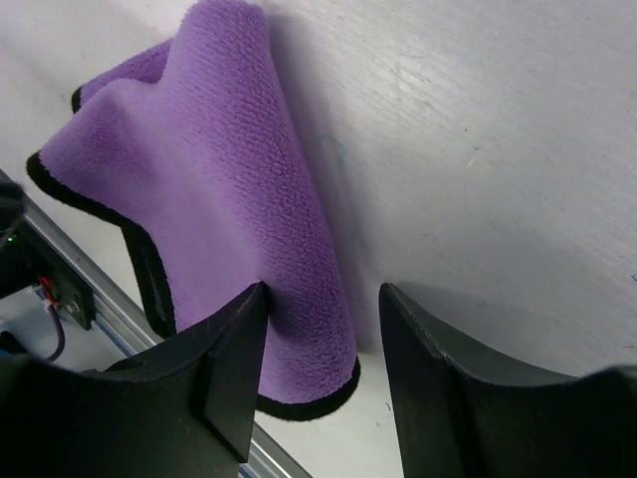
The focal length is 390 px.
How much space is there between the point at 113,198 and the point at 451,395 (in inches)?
7.09

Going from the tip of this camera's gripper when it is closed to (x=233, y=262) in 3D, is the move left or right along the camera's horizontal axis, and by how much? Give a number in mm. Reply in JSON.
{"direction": "left", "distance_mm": 38}

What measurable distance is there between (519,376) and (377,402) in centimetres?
14.1

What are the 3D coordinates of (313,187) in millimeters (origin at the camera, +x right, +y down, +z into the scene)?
(-5, -21, 141)

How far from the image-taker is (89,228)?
30.8 centimetres

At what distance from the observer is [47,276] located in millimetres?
395

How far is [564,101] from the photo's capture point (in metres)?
0.095

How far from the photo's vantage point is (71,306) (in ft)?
1.291

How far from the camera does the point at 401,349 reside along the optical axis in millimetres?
110

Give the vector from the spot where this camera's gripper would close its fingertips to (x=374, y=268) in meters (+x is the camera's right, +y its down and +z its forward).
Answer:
(0.020, -0.009, 0.006)

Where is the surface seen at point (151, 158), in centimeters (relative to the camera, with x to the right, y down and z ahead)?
(-7.5, -3.7, 16.7)

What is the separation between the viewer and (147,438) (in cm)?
5.7

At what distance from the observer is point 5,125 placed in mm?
309

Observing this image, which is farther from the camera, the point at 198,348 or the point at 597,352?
the point at 597,352

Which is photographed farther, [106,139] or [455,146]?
[106,139]

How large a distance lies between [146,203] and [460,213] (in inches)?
5.73

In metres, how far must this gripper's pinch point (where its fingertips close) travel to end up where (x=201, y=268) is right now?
0.074

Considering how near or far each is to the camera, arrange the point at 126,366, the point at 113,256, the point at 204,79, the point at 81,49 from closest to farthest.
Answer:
the point at 126,366, the point at 204,79, the point at 81,49, the point at 113,256

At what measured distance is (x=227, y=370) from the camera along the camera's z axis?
0.297 ft

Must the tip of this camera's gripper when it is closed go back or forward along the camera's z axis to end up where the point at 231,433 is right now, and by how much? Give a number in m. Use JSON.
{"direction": "back", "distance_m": 0.055}

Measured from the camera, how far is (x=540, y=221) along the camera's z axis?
4.37 inches

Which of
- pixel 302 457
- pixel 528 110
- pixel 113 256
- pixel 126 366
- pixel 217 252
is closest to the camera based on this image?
pixel 126 366

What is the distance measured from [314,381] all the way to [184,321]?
9.8cm

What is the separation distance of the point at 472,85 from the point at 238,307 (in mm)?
91

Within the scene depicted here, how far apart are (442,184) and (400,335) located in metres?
0.049

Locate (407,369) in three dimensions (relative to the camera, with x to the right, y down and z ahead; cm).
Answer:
(2.1, 3.3, 10.3)

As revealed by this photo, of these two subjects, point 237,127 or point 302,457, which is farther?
point 302,457
